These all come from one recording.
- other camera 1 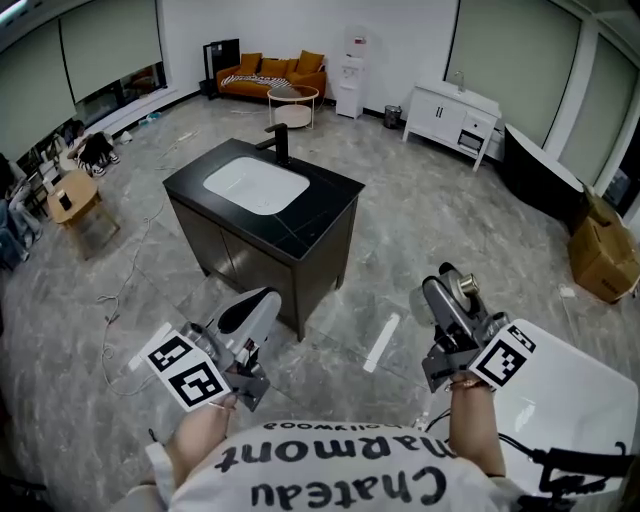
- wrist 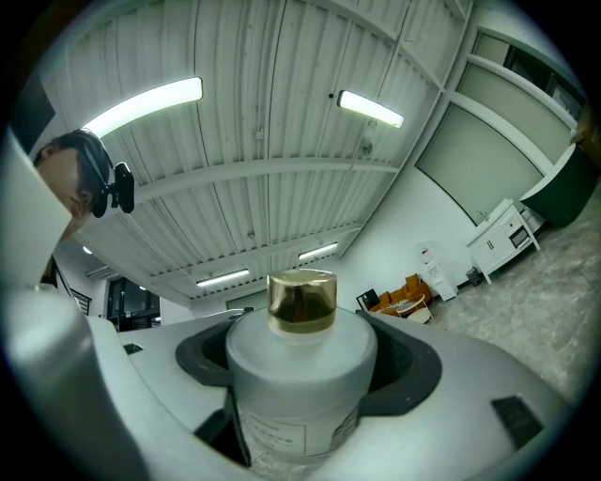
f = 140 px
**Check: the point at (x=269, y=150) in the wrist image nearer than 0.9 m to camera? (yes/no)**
no

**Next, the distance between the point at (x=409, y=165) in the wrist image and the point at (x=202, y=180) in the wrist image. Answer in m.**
about 3.74 m

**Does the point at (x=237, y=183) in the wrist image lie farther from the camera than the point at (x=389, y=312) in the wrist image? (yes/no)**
no

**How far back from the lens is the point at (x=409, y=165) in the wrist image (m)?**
about 2.44 m

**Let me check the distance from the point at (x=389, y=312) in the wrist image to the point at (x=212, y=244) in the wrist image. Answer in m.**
about 4.24 m

